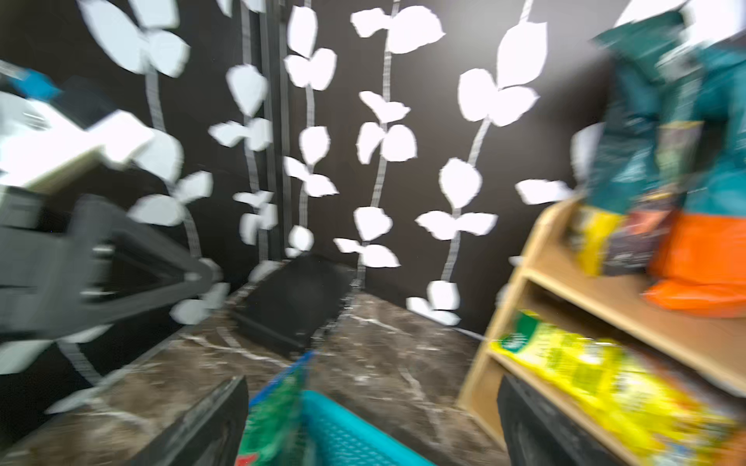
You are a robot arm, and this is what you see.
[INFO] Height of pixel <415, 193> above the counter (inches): 12
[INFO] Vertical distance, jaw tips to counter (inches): 16
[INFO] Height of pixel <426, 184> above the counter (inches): 13
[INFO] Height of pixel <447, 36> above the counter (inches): 23
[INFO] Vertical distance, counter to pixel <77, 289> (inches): 16
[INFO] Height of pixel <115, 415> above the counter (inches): 0
